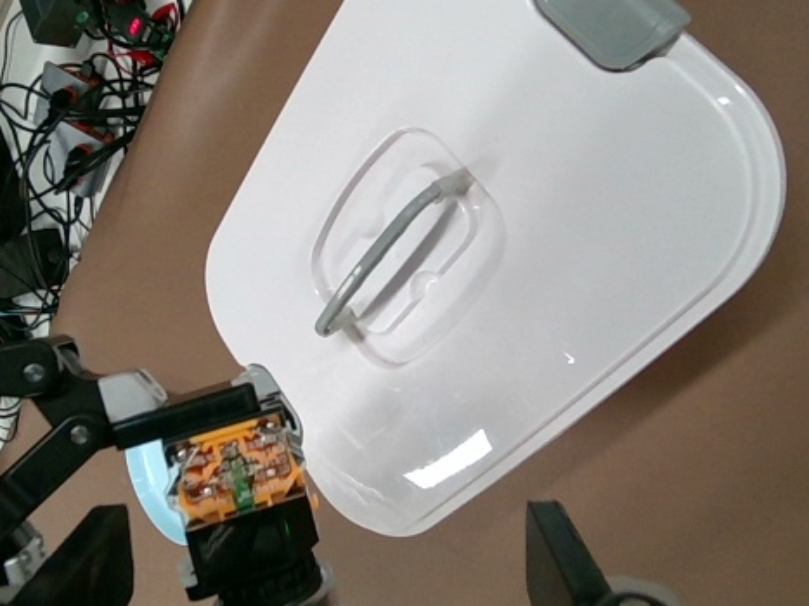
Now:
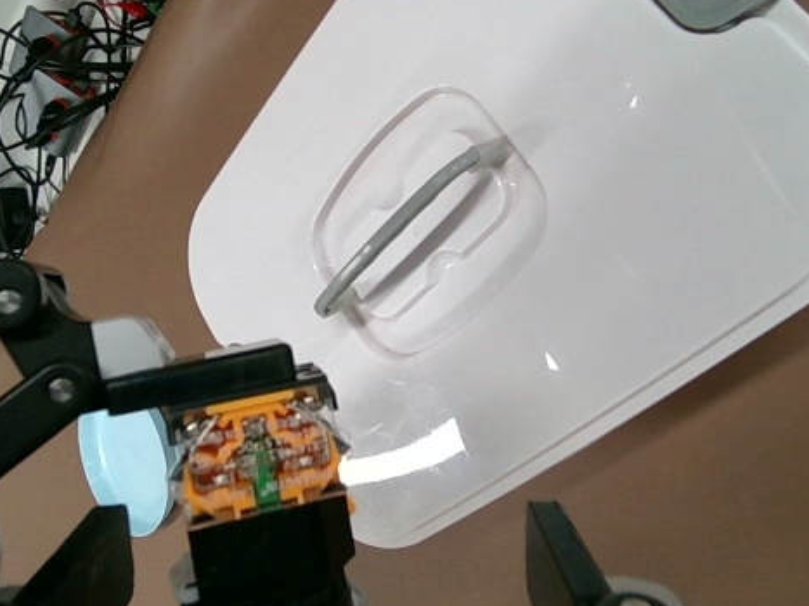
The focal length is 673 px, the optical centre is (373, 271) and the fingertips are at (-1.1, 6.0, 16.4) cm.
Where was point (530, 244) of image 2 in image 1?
[495, 261]
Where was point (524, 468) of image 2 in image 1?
[507, 458]
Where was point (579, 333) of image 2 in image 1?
[542, 336]
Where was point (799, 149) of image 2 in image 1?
[704, 169]
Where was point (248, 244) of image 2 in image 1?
[256, 274]
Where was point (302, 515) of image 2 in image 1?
[271, 514]
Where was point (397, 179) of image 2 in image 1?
[379, 209]
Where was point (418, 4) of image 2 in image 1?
[382, 56]
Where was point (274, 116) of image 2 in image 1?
[270, 157]
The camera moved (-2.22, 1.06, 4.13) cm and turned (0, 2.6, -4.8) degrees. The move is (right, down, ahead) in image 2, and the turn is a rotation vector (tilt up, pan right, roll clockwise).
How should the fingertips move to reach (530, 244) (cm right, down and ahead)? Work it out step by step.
Same point in image 1: (495, 261)
Lens distortion: small
Without the rotation = (495, 261) rotated by (0, -2.6, 4.8) degrees = (464, 270)
Disparity in x = 464 - 530 = -66 px
Pixels from centre = 464 - 373 = 91 px
Depth = (focal length * move right - pixels from centre * move ahead) / disparity = (673 * (-2.22) - 91 * 4.13) / (-66) = (-1494.06 - 375.83) / (-66) = -1869.89 / (-66) = 28.3 cm
Right of the camera = (x - centre x) * depth / focal length = (530 - 373) * 28.3 / 673 = 6.6 cm
Down from the camera = (y - centre y) * depth / focal length = (244 - 271) * 28.3 / 673 = -1.1 cm
From the fingertips = (right, down, depth) - fingertips = (6.6, -1.1, 28.3) - (-1.1, 6.0, 16.4) = (7.7, -7.1, 11.9) cm
Would the fingertips close on that exact spot? no
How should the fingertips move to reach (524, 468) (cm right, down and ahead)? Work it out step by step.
Same point in image 1: (507, 458)
Lens distortion: small
Without the rotation = (507, 458) rotated by (0, -2.6, 4.8) degrees = (460, 466)
Disparity in x = 460 - 524 = -64 px
Pixels from centre = 460 - 373 = 87 px
Depth = (focal length * move right - pixels from centre * move ahead) / disparity = (673 * (-2.22) - 87 * 4.13) / (-64) = (-1494.06 - 359.31) / (-64) = -1853.37 / (-64) = 29.0 cm
Right of the camera = (x - centre x) * depth / focal length = (524 - 373) * 29.0 / 673 = 6.5 cm
Down from the camera = (y - centre y) * depth / focal length = (468 - 271) * 29.0 / 673 = 8.5 cm
From the fingertips = (right, down, depth) - fingertips = (6.5, 8.5, 29.0) - (-1.1, 6.0, 16.4) = (7.6, 2.5, 12.6) cm
Would the fingertips close on that exact spot? no
